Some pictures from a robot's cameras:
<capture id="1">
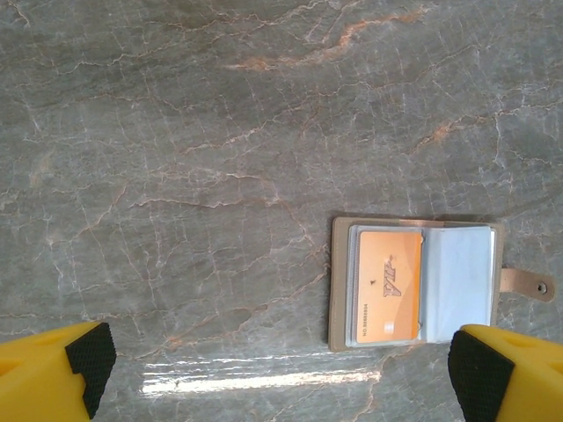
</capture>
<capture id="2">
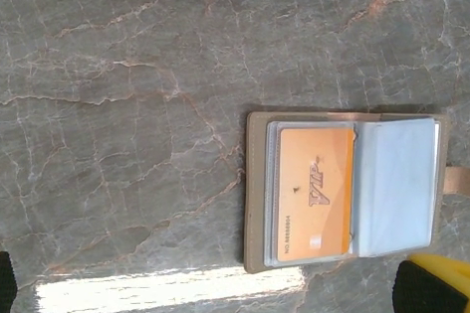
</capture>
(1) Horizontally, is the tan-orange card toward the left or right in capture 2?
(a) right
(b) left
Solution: a
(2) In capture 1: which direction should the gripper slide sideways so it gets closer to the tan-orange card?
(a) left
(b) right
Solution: b
